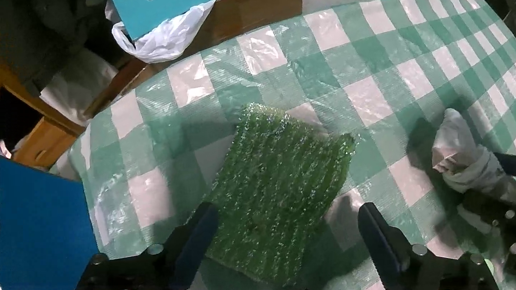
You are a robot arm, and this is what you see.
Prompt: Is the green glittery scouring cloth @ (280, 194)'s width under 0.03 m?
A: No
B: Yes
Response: A

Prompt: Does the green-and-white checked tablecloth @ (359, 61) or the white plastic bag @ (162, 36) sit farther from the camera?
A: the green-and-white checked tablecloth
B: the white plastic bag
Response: B

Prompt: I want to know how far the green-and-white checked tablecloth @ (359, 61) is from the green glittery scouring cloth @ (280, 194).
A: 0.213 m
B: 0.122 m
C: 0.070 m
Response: B

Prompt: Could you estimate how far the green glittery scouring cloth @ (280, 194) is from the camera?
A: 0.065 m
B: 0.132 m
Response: B

